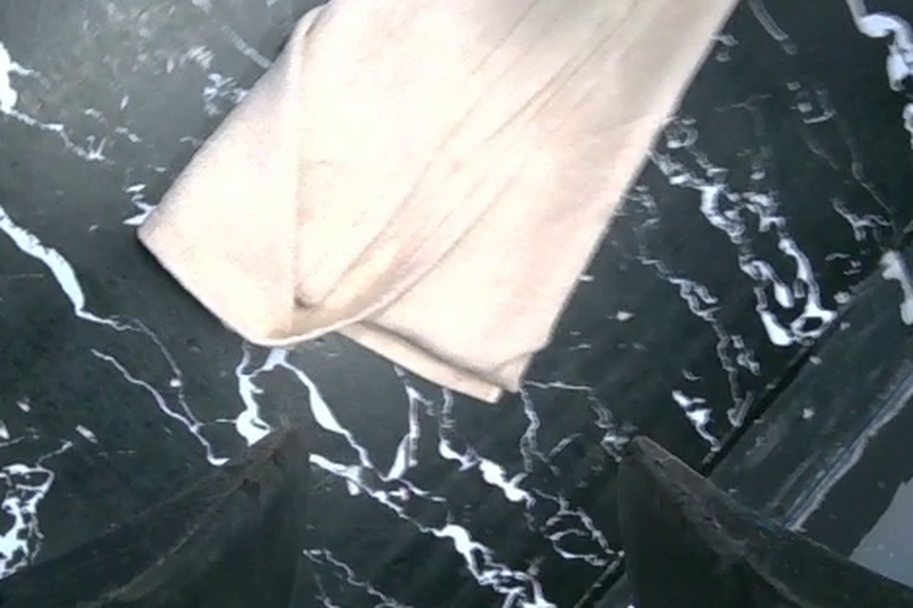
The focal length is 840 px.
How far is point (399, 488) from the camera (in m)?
0.372
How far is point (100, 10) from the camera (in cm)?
29.3
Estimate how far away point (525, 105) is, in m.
0.353
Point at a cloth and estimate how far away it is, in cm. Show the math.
Location: (381, 214)
Edges: (320, 7), (620, 195)
Size in the image = √((620 − 320)² + (195 − 7)²) = 354 px
True size ≈ 14.5 cm
Distance = focal length × true size / size in the image = 840 × 14.5 / 354 = 34.4 cm
